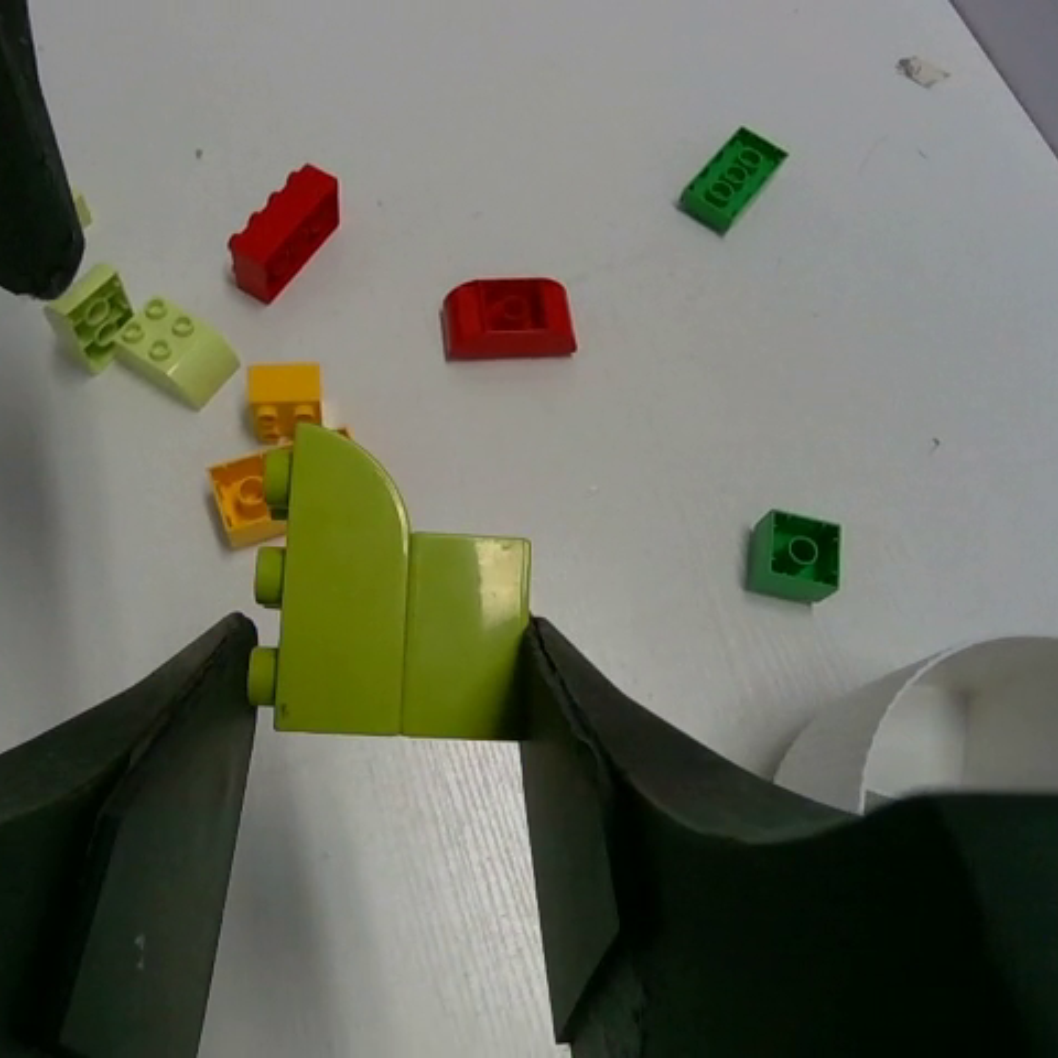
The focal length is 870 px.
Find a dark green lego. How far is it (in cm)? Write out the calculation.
Pixel: (737, 175)
Endpoints: (711, 161), (753, 197)
Span in the image = sqrt((753 - 711)**2 + (197 - 161)**2) = 55 px
Actual span ~ 3.1 cm
Depth = focal length * actual span / span in the image = 870 * 3.1 / 55 = 49.0 cm
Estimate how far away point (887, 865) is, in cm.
3.8
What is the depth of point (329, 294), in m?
0.434
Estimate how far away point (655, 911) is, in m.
0.062
